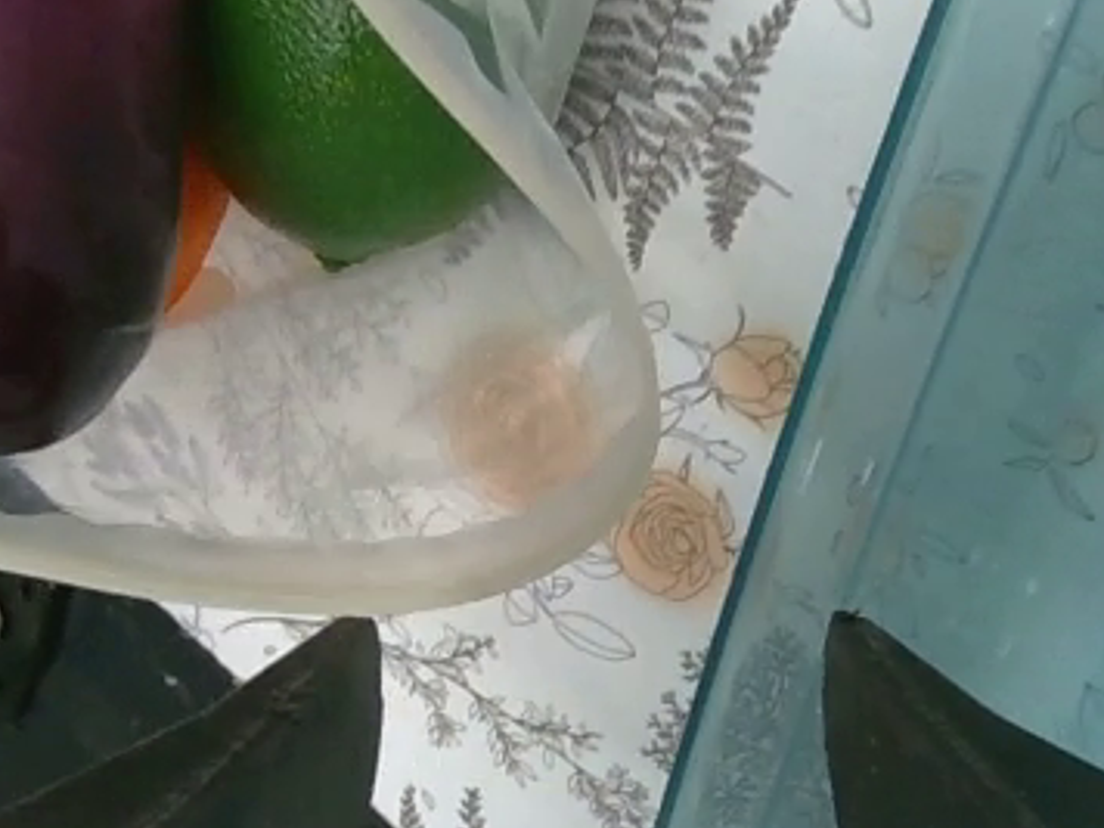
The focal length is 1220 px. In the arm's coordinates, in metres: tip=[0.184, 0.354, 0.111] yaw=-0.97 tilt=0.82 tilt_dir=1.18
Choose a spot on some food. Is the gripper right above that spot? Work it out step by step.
Food: at (324, 134)
Where the gripper would land: (862, 500)
Gap right in the picture ≈ -0.056 m
Gap up in the picture ≈ 0.063 m
Picture right, in the arm's axes = (cos(yaw), sin(yaw)) = (cos(-0.97), sin(-0.97)) = (0.565, -0.825)
Picture up, in the arm's axes = (-sin(yaw), cos(yaw)) = (0.825, 0.565)
Move = gap right · picture right + gap up · picture up = -0.056 · (0.565, -0.825) + 0.063 · (0.825, 0.565) = (0.020, 0.082) m
New position = tip + move = (0.184, 0.354) + (0.020, 0.082) = (0.204, 0.436) m
Length of the move = √(0.020² + 0.082²) = 0.084 m
Lined up (within 0.02 m)? 0.084 ≥ 0.02, so no
